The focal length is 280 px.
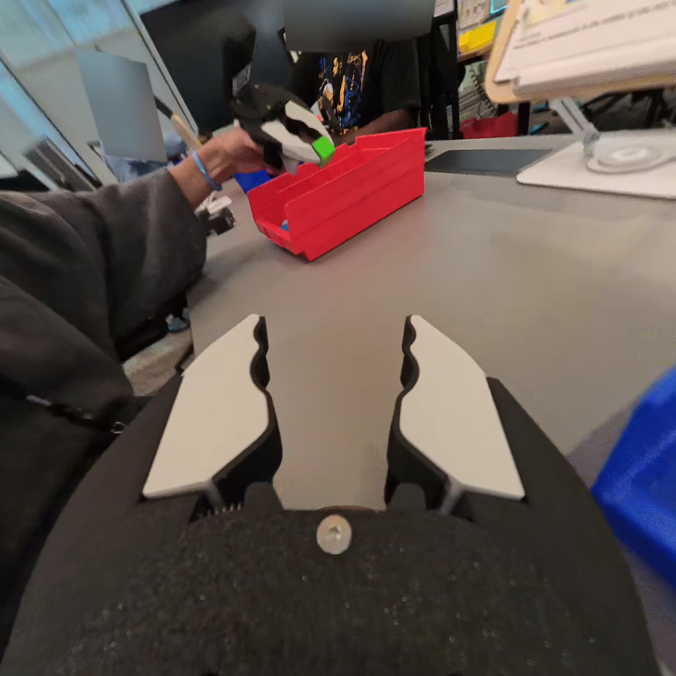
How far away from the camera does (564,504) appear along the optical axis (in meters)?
0.058

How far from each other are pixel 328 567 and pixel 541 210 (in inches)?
18.86

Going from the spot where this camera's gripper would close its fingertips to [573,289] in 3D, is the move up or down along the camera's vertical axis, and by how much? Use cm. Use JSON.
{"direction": "up", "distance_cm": 3.6}

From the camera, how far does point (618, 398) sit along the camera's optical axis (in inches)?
7.51

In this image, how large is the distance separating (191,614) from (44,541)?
32.2 cm

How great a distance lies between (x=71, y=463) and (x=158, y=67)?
5306 mm

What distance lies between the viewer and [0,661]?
18.3 centimetres

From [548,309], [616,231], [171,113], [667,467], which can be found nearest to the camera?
[667,467]

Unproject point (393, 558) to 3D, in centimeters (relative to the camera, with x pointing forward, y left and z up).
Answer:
(4.6, -0.9, -3.6)

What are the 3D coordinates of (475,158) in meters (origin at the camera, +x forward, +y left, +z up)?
(0.595, -0.288, 0.376)

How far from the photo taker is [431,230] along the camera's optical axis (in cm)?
43.7

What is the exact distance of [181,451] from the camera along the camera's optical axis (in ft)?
0.219

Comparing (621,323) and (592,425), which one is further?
(621,323)

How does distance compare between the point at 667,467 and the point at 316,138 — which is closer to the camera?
the point at 667,467

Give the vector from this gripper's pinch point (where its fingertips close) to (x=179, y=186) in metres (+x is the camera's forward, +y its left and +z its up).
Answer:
(0.343, 0.271, 0.250)

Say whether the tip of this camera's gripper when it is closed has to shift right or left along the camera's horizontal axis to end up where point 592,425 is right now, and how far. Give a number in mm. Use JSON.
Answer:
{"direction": "right", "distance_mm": 166}

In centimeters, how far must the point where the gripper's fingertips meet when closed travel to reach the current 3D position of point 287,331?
23.1

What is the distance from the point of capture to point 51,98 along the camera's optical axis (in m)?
3.440

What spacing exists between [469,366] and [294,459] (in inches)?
7.22

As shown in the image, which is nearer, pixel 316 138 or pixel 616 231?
pixel 616 231

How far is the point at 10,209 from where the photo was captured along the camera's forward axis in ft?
1.052

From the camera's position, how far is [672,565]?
0.349ft

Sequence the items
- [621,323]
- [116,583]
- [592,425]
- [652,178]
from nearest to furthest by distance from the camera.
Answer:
1. [116,583]
2. [592,425]
3. [621,323]
4. [652,178]

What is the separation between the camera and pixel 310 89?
131.3 cm

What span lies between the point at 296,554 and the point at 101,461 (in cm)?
5.1

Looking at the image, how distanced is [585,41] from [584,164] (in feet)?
0.536

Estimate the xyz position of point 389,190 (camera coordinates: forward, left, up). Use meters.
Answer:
(0.489, -0.089, 0.255)
